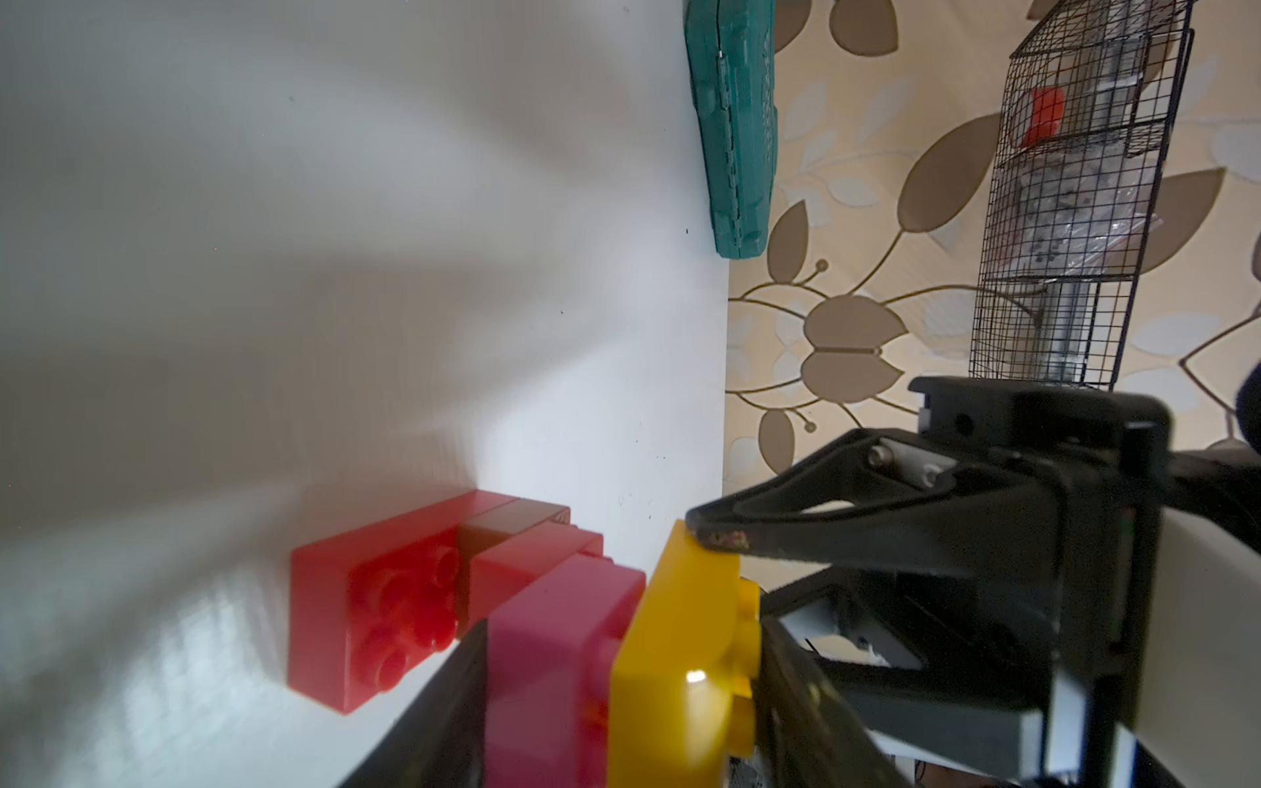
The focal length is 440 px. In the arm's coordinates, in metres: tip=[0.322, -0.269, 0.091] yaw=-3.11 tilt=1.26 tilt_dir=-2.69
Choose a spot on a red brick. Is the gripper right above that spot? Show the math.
Red brick: at (368, 601)
Going straight down, the gripper lands at: (471, 606)
Error right in the image ≈ -0.016 m
Error up in the image ≈ 0.007 m
Image right, in the arm's axes = (cos(yaw), sin(yaw)) = (cos(-3.11), sin(-3.11)) = (-1.000, -0.032)
Image up, in the arm's axes = (-sin(yaw), cos(yaw)) = (0.032, -1.000)
Move = error right × image right + error up × image up = -0.016 × (-1.000, -0.032) + 0.007 × (0.032, -1.000) = (0.016, -0.006) m
Target = tip + move = (0.322, -0.269) + (0.016, -0.006) = (0.338, -0.275) m
Length of the move = √(0.016² + (-0.006)²) = 0.017 m
Lined up (within 0.02 m)? 0.017 < 0.02, so yes
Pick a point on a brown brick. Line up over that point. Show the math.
Brown brick: at (512, 521)
Going straight down, the gripper lands at: (471, 606)
Error right in the image ≈ 0.022 m
Error up in the image ≈ 0.012 m
Image right, in the arm's axes = (cos(yaw), sin(yaw)) = (cos(-3.11), sin(-3.11)) = (-1.000, -0.032)
Image up, in the arm's axes = (-sin(yaw), cos(yaw)) = (0.032, -1.000)
Move = error right × image right + error up × image up = 0.022 × (-1.000, -0.032) + 0.012 × (0.032, -1.000) = (-0.022, -0.013) m
Target = tip + move = (0.322, -0.269) + (-0.022, -0.013) = (0.300, -0.282) m
Length of the move = √((-0.022)² + (-0.013)²) = 0.026 m
Already lined up (within 0.02 m)? 0.026 ≥ 0.02, so no
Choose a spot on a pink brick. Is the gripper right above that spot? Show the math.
Pink brick: at (546, 676)
Going straight down, the gripper lands at: (471, 606)
Error right in the image ≈ -0.022 m (as if seen from straight overhead; perspective puts the point's pixel right of the landing spot)
Error up in the image ≈ 0.006 m (as if seen from straight overhead; perspective puts the point's pixel below the landing spot)
Image right, in the arm's axes = (cos(yaw), sin(yaw)) = (cos(-3.11), sin(-3.11)) = (-1.000, -0.032)
Image up, in the arm's axes = (-sin(yaw), cos(yaw)) = (0.032, -1.000)
Move = error right × image right + error up × image up = -0.022 × (-1.000, -0.032) + 0.006 × (0.032, -1.000) = (0.022, -0.005) m
Target = tip + move = (0.322, -0.269) + (0.022, -0.005) = (0.344, -0.274) m
Length of the move = √(0.022² + (-0.005)²) = 0.023 m
Lined up (within 0.02 m)? 0.023 ≥ 0.02, so no
